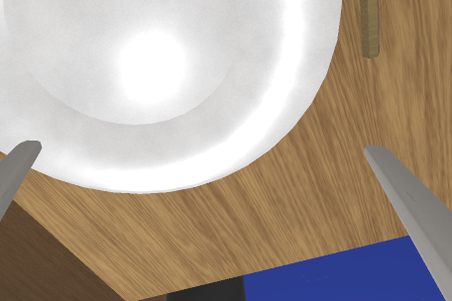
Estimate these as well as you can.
How far ahead along the tool axis is the plate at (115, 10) from the TCP? No need to be exact. Answer in a sentence.
I'd say 0.10 m.
Which way, and how far, should the hand shift sideways to be centered on the plate? No need to be exact. Tell me briefly.
From here, 0.04 m left.
For alignment with the spot at (268, 205), would you move the gripper left or right? Tell me briefly.
The spot at (268, 205)? right.
Question for the scene: gripper goes 0.083 m ahead in its facing direction — is the spot at (268, 205) still beyond it?
Yes
